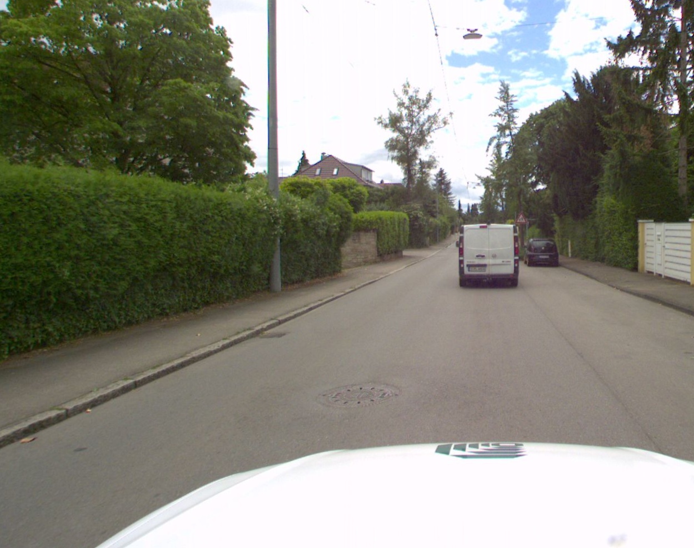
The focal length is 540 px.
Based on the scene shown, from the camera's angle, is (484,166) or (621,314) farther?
(484,166)

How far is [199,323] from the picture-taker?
34.2 ft

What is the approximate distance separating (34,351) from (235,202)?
5428 millimetres

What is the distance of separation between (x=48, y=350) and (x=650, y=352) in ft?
25.9

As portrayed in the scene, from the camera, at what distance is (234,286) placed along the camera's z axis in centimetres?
1373

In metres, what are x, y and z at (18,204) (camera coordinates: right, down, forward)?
(-3.71, -0.85, 7.37)

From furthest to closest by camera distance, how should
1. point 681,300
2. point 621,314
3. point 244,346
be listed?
point 681,300
point 621,314
point 244,346

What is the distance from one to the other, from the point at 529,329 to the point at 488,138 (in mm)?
29246

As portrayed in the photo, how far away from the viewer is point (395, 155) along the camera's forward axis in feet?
196

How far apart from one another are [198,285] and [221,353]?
386 cm

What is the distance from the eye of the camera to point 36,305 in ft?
26.9

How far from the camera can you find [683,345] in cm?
660

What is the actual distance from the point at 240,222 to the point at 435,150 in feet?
151

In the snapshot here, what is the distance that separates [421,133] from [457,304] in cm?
4635

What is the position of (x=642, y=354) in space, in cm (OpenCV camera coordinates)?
(371, 103, 621)

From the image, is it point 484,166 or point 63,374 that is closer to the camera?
point 63,374

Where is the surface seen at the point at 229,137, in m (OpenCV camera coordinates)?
(-3.58, -4.42, 18.72)

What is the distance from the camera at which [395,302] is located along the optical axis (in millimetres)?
12795

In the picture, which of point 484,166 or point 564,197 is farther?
point 484,166

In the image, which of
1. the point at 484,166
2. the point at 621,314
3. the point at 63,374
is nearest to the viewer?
the point at 63,374

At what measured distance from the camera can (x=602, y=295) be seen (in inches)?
509

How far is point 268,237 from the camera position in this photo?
14619mm

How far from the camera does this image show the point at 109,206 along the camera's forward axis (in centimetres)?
879
